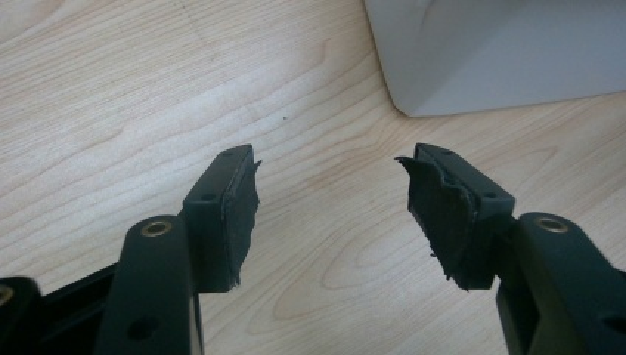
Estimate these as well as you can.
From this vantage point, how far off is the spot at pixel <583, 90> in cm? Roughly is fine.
21 centimeters
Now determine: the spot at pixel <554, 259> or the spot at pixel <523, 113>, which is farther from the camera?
the spot at pixel <523, 113>
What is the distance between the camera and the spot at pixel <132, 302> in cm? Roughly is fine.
6 centimeters
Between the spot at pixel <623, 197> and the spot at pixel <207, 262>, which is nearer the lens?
the spot at pixel <207, 262>
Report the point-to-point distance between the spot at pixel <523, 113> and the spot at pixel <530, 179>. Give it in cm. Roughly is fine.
5 centimeters
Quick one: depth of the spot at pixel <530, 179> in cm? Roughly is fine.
21 centimeters
